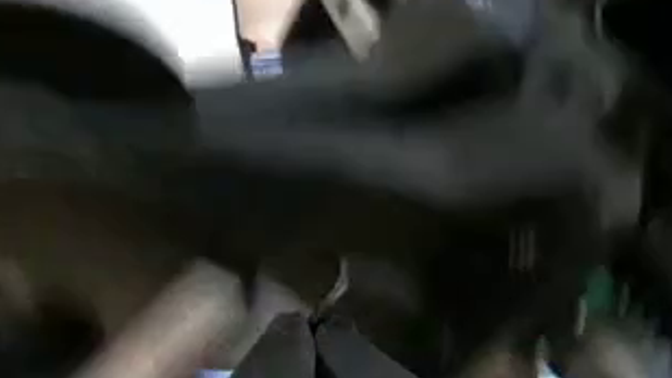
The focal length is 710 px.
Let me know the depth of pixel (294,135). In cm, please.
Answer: 10.7
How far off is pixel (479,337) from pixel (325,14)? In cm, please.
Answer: 10.7
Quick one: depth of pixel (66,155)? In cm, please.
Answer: 8.8
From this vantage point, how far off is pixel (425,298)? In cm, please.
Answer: 12.6
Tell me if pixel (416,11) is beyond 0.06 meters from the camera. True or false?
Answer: true
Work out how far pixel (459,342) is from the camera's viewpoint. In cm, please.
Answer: 12.8
